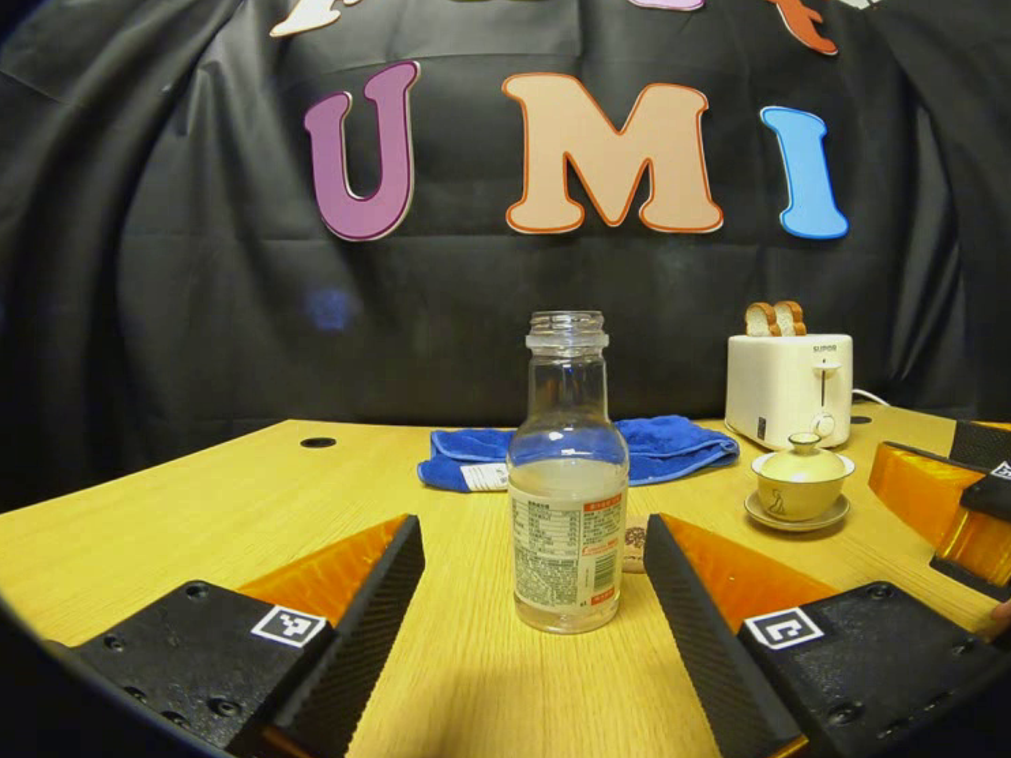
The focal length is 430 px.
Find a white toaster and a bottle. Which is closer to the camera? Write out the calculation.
White toaster: pixel (789, 371), depth ≈ 46.2 cm
Bottle: pixel (566, 450), depth ≈ 18.1 cm
Compare the depths: 18.1 < 46.2
Answer: bottle
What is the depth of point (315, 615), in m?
0.08
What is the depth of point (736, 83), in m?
0.59
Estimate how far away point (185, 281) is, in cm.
59.0
